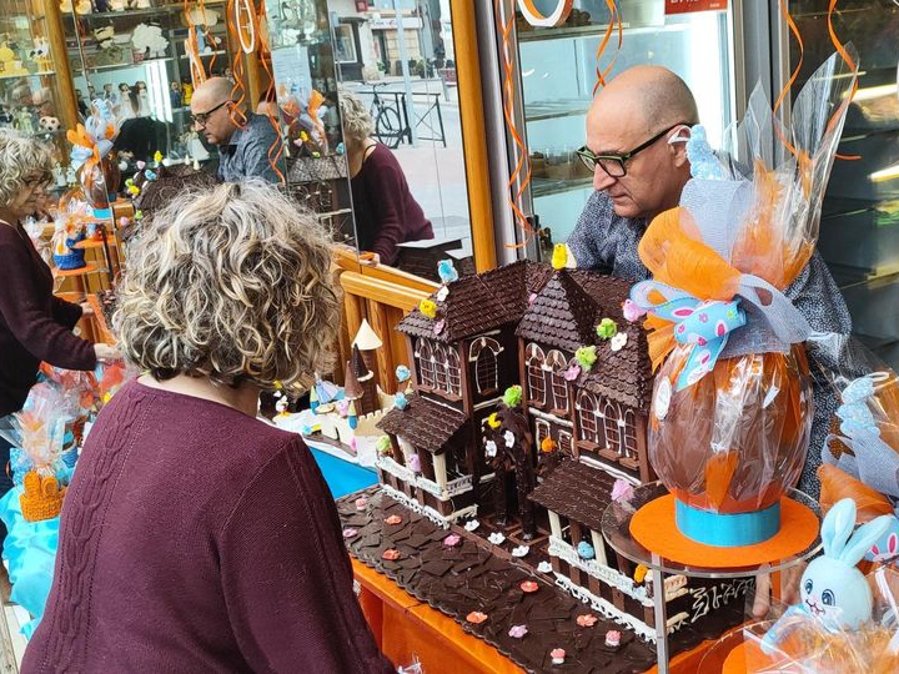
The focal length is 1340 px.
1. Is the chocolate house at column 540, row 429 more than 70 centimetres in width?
Nope.
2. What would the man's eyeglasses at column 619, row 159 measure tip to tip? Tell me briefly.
It's about 17 centimetres long.
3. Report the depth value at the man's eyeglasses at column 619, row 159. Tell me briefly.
204 centimetres or so.
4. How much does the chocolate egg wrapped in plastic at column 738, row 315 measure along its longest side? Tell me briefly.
It's 54 centimetres long.
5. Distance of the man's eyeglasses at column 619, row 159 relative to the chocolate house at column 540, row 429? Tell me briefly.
Around 44 centimetres.
